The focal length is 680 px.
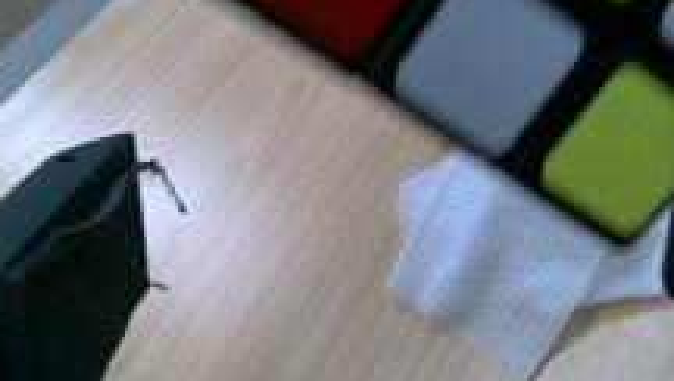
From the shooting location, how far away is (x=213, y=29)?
1.320ft

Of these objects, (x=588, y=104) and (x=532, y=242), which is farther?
(x=532, y=242)

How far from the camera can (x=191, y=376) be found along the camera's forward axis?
239 millimetres

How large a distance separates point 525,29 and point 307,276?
0.580 ft

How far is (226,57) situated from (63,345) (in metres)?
0.316

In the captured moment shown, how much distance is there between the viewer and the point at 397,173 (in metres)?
0.261

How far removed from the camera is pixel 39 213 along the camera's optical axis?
0.077 meters

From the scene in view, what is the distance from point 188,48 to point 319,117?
0.135m

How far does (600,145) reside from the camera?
0.086 metres

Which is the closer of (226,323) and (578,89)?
(578,89)

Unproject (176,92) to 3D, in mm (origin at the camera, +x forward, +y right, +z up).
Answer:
(373, -89, 55)

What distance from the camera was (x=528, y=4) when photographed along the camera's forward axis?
7.9 cm

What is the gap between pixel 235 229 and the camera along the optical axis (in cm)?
27.9

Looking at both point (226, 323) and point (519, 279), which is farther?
point (226, 323)

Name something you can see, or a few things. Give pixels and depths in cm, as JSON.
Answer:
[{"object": "cube", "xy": [547, 23], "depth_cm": 8.0}, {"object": "crumpled white tissue", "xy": [488, 257], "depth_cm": 21.0}]

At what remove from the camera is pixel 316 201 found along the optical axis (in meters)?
0.270

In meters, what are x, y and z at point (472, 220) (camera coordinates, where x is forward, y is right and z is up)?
(0.220, 0.044, -0.009)
